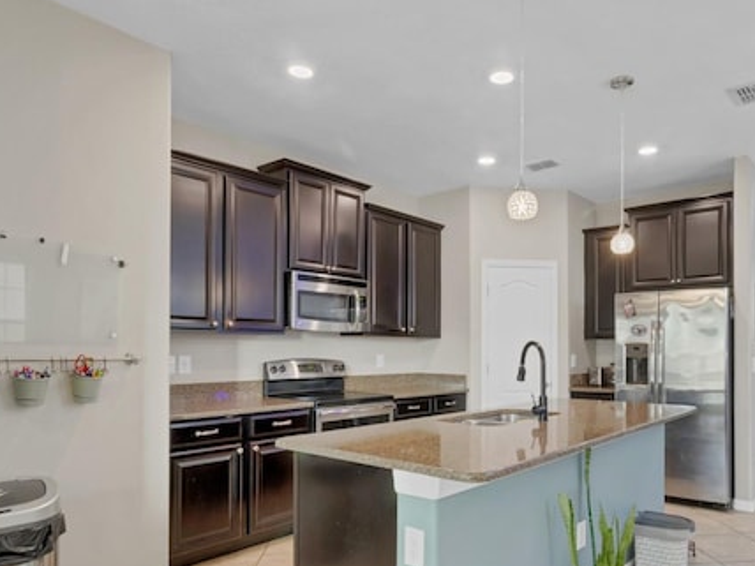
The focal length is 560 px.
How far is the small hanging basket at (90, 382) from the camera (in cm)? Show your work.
Edges: (85, 355), (85, 403)
Physical size ≈ 21.7 cm
Size in the image = 403 − 355 = 48 px
Distance = focal length × physical size / size in the image = 560 × 21.7 / 48 = 253.2 cm
